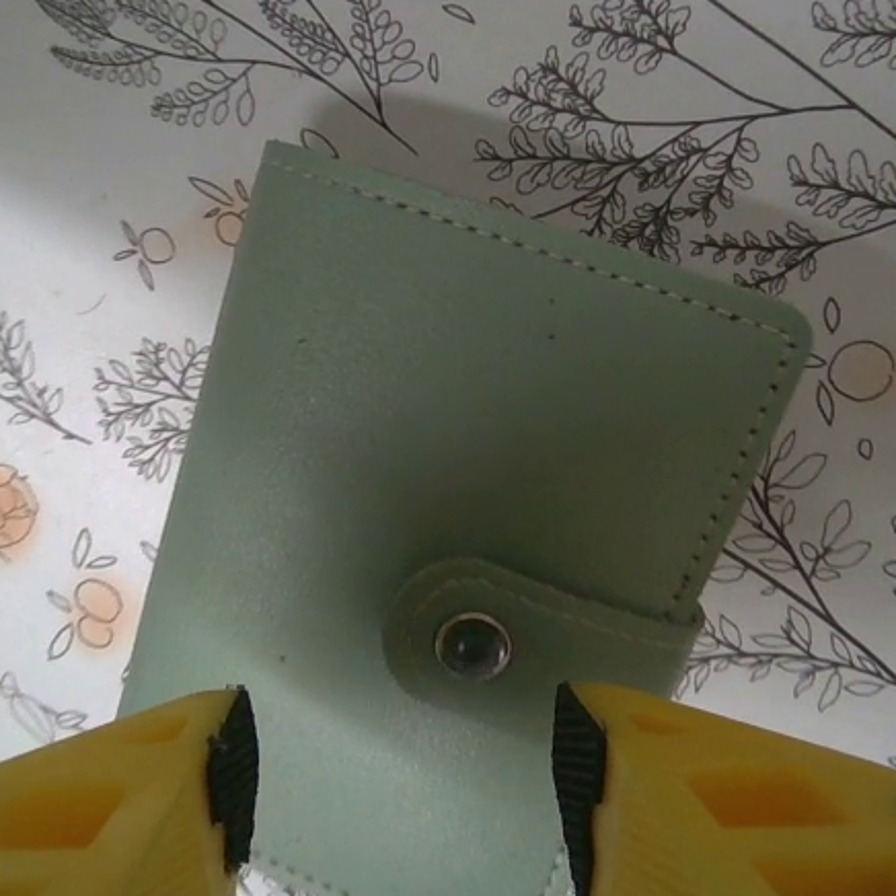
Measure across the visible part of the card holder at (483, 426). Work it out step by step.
True span ≈ 7.2 cm
Opposite edges: (180, 478), (688, 643)
Span in pixels = √((688 - 180)² + (643 - 478)²) = 534 px
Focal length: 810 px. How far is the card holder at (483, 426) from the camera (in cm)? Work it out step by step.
Distance from the camera = focal length × true span / span in pixels = 810 × 7.2 / 534 = 10.9 cm
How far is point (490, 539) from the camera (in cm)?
10.3
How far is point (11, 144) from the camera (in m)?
0.13
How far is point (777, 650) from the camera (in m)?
0.13
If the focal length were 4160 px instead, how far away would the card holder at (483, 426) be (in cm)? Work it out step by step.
Distance from the camera = focal length × true span / span in pixels = 4160 × 7.2 / 534 = 56.1 cm
